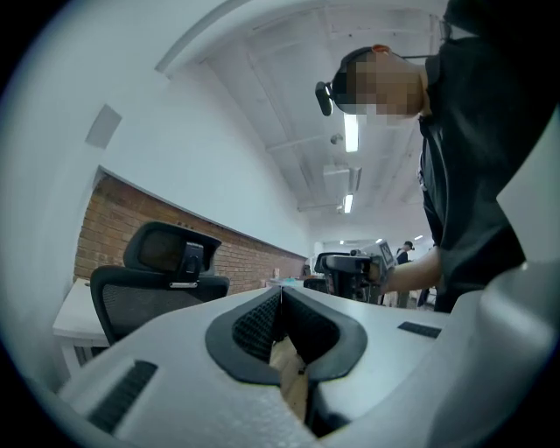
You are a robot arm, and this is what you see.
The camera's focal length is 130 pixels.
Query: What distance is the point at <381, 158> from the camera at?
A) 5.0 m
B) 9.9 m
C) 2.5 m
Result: C
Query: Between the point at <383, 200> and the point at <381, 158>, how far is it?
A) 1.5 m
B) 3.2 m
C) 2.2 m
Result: C
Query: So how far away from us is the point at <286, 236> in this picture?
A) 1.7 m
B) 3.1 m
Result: B
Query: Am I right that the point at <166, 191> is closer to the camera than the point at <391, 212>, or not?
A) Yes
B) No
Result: A
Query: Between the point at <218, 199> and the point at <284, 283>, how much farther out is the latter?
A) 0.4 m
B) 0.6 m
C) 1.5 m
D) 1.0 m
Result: D
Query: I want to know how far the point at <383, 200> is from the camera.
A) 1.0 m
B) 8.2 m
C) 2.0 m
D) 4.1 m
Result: D
